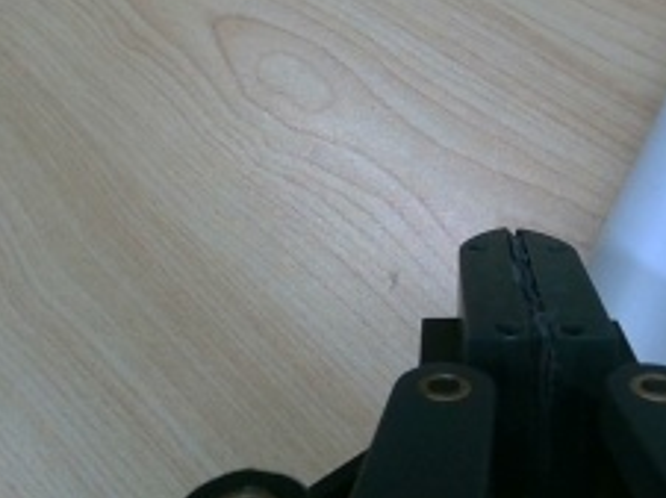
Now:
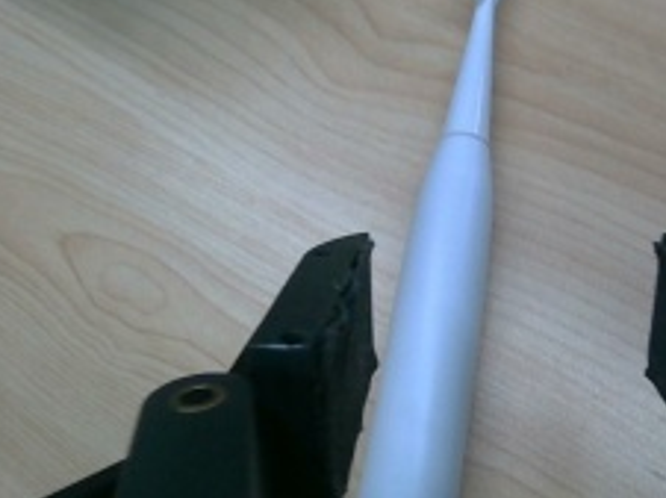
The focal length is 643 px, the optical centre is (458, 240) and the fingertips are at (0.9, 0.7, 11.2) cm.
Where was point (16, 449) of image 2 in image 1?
[138, 248]
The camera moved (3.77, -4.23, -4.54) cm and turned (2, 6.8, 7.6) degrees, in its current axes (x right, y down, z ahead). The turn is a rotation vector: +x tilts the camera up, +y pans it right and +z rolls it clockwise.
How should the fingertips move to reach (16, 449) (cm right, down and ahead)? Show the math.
In image 1: (138, 248)
Lens distortion: small
Without the rotation = (138, 248) rotated by (-2, -6.8, -7.6) degrees = (41, 322)
Shift in y = 322 - 449 = -127 px
Pixels from centre = 322 - 240 = 82 px
Depth = (focal length * move down - pixels from centre * move ahead) / shift = (643 * (-4.23) - 82 * (-4.54)) / (-127) = (-2719.89 - (-372.28)) / (-127) = -2347.61 / (-127) = 18.5 cm
Right of the camera: about -12.9 cm
Down from the camera: about 6.1 cm
Offset = (right, down, depth) - fingertips = (-12.9, 6.1, 18.5) - (0.9, 0.7, 11.2) = (-13.8, 5.4, 7.3) cm
If I closed now, would that point be between the fingertips? no
